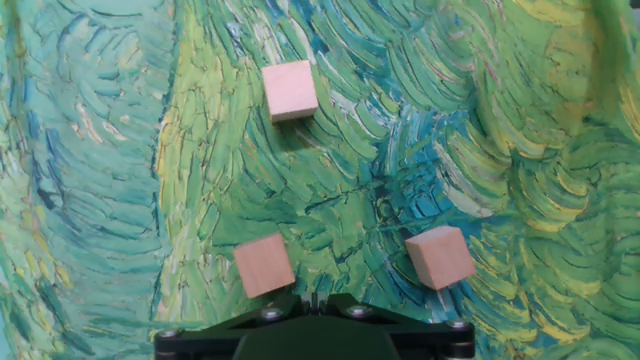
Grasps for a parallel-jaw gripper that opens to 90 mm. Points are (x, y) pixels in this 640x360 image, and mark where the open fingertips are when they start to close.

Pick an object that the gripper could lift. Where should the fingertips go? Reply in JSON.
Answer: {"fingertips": [[249, 102], [327, 88]]}

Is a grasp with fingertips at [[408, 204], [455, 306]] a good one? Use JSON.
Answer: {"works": true}

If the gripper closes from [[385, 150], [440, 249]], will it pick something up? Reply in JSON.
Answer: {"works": false, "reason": "finger_hits_object"}

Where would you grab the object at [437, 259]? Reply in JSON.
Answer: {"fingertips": [[398, 267], [470, 240]]}

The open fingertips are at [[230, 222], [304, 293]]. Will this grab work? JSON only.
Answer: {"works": true}

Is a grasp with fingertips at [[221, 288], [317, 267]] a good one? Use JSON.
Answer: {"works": true}

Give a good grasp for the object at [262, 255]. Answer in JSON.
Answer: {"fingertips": [[225, 273], [303, 247]]}

